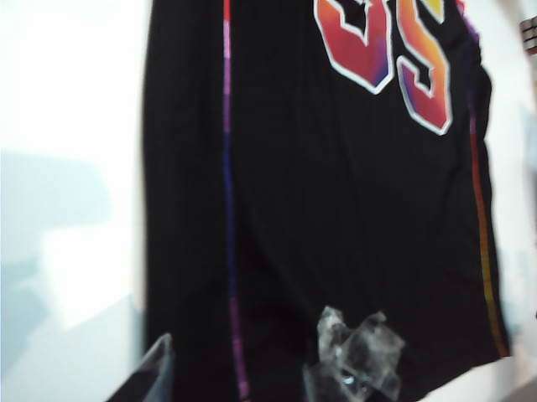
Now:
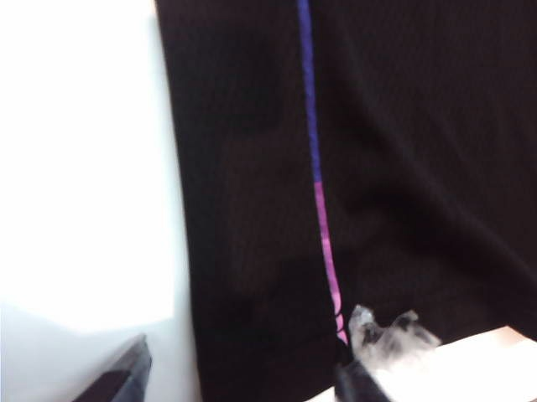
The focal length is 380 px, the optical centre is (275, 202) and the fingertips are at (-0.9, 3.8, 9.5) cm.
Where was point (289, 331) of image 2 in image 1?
out of view
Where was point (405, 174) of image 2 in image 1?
[288, 295]
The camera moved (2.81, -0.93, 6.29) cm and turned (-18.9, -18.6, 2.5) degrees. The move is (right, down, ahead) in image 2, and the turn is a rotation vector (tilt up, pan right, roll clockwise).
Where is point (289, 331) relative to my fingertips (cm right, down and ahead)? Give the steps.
In image 1: out of view, so can't triangulate
Depth by eye ≈ 11.9 cm
Right of the camera = (x − centre x) × depth ÷ focal length = (289 − 275) × 11.9 ÷ 380 = 0.4 cm
Down from the camera = (y − centre y) × depth ÷ focal length = (331 − 202) × 11.9 ÷ 380 = 4.0 cm
From the fingertips = (right, down, depth) − fingertips = (0.4, 4.0, 11.9) − (-0.9, 3.8, 9.5) = (1.3, 0.2, 2.4) cm
Between the fingers? no
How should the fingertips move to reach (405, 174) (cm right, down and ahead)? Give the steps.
In image 1: (288, 295)
Lens distortion: small
With the camera's turn undone = (288, 295) rotated by (18.9, 18.6, -2.5) degrees = (418, 165)
Parallax in x = 418 − 405 = 13 px
Pixels from centre = 418 − 275 = 143 px
Depth = (focal length × move right − pixels from centre × move ahead) ÷ parallax = (380 × 2.81 − 143 × 6.29) ÷ 13 = (1067.8 − 899.47) ÷ 13 = 168.33 ÷ 13 = 12.9 cm
Right of the camera = (x − centre x) × depth ÷ focal length = (405 − 275) × 12.9 ÷ 380 = 4.4 cm
Down from the camera = (y − centre y) × depth ÷ focal length = (174 − 202) × 12.9 ÷ 380 = -1.0 cm
From the fingertips = (right, down, depth) − fingertips = (4.4, -1.0, 12.9) − (-0.9, 3.8, 9.5) = (5.3, -4.8, 3.4) cm
Between the fingers? no
